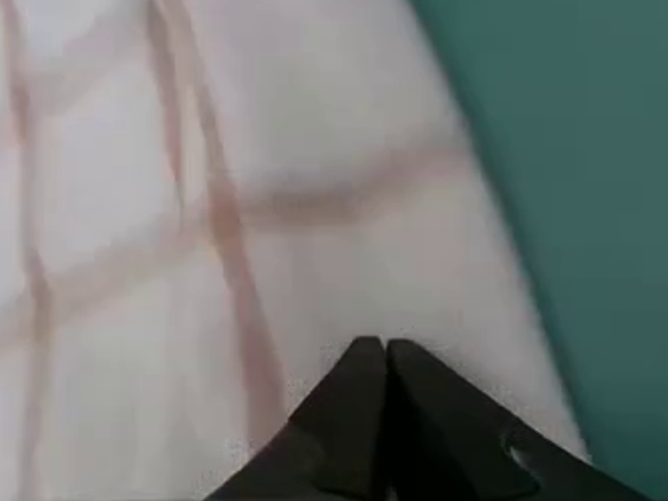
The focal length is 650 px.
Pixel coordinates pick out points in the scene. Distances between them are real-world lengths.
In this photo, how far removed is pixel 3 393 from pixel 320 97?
0.403 ft

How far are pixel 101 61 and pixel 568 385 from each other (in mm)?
150

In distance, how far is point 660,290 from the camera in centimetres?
10.3

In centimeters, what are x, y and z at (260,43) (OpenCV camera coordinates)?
(-1.7, -4.9, 15.4)

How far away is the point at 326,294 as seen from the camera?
0.438ft

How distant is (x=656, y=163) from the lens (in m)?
0.104

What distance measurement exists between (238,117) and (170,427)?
73mm

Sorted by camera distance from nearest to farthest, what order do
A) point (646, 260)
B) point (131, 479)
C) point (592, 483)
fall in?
1. point (592, 483)
2. point (646, 260)
3. point (131, 479)

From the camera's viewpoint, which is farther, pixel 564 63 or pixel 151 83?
pixel 151 83

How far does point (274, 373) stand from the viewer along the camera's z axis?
13.5 centimetres

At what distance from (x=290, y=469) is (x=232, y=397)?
78 millimetres

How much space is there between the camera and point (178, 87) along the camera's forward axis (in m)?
0.164

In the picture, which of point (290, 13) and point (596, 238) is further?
point (290, 13)

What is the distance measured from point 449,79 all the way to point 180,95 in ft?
0.229

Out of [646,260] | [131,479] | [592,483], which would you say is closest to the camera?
[592,483]

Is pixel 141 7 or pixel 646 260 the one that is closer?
pixel 646 260

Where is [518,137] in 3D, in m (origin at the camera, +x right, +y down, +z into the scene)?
(0.033, -0.020, 0.117)

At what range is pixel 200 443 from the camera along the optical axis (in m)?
0.141

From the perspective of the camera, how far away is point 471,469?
6.5 cm

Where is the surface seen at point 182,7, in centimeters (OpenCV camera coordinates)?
(-3.9, -6.2, 16.7)

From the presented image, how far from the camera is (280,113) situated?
14.8cm

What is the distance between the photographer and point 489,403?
80mm

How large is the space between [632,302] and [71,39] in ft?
0.557
